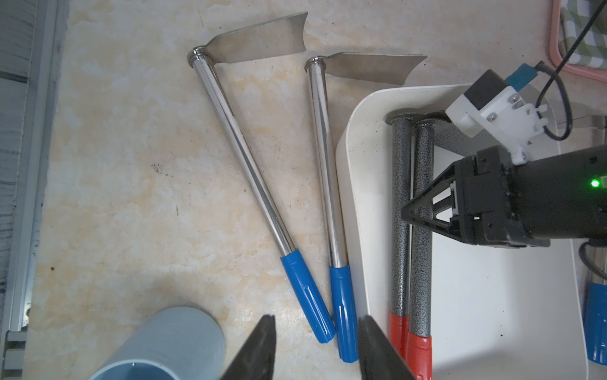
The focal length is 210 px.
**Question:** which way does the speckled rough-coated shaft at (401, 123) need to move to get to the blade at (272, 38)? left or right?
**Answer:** left

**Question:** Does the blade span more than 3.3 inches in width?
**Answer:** no

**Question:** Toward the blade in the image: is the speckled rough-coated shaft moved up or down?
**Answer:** up

